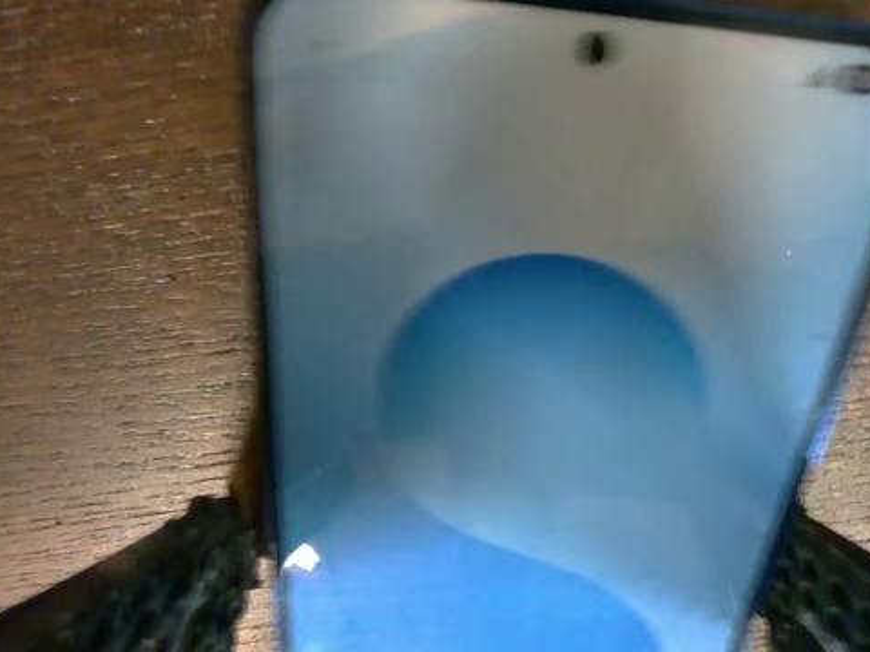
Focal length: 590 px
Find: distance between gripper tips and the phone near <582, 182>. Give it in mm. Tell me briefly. Measured at the fingertips, my distance to the phone near <582, 182> is 58 millimeters.
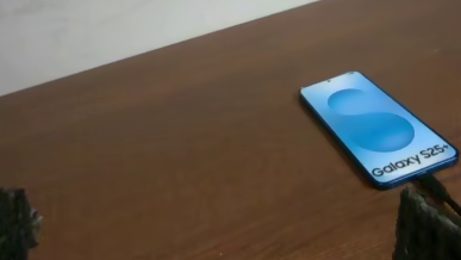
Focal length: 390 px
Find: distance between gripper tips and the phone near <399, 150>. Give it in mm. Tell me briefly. Measured at the fingertips, my distance to the phone near <399, 150> is 278 millimeters.
